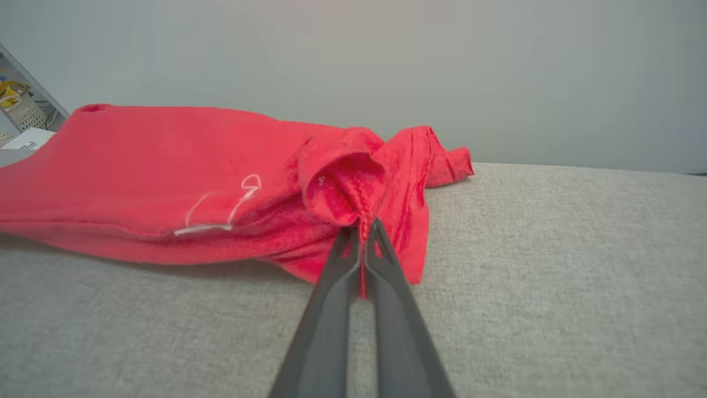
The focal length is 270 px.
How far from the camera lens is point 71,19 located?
35.0cm

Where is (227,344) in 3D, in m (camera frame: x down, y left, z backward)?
(0.071, 0.060, -0.129)

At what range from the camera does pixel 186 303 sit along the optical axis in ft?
0.470

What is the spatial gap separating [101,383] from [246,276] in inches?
3.10

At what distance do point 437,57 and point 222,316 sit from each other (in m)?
0.328

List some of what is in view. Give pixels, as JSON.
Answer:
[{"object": "basket", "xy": [21, 111]}, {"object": "garment", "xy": [165, 160]}]

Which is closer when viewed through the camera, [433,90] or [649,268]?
[649,268]

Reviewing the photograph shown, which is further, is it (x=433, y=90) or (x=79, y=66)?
(x=79, y=66)

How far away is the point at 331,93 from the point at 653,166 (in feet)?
1.551

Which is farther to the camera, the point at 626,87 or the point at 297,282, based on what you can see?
the point at 626,87

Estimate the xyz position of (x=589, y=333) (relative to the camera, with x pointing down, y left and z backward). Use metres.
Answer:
(0.066, -0.115, -0.126)

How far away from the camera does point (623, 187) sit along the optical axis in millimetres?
195

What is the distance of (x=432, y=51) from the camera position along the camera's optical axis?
308 millimetres

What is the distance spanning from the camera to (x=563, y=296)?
0.456 ft

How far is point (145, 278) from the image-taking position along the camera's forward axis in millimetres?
154

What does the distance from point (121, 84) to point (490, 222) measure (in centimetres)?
56.8

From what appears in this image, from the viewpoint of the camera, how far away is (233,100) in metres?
0.411

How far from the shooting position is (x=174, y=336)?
13.2cm
